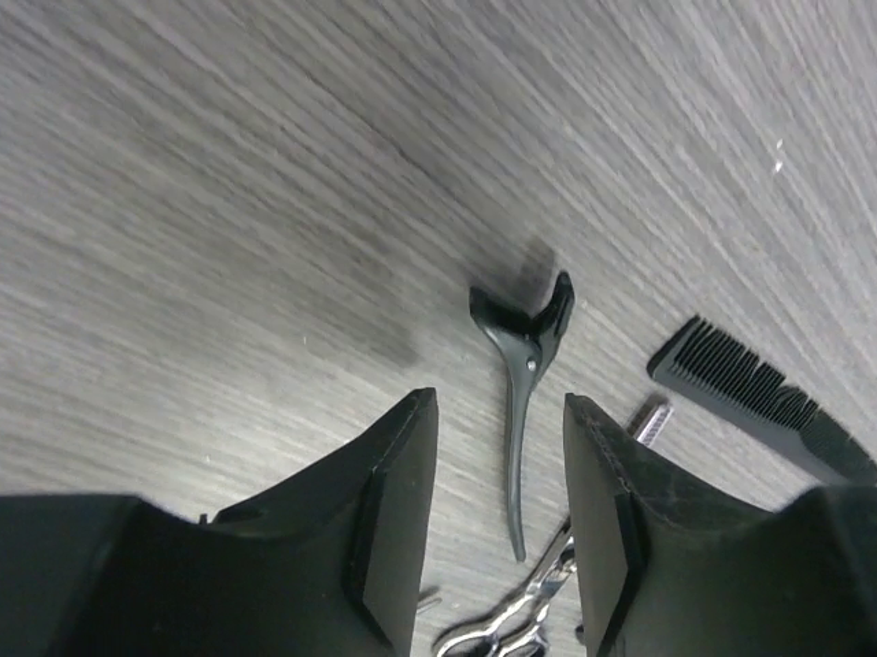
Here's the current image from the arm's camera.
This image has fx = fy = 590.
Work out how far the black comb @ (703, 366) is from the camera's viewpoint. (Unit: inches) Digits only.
7.6

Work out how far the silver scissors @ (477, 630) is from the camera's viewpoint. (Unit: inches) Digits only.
9.3

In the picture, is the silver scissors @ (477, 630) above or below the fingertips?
below

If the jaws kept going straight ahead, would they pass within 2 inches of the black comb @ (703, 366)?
no

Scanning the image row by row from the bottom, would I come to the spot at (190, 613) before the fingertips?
yes

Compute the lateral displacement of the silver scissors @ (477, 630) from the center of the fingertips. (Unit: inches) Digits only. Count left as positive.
+0.4

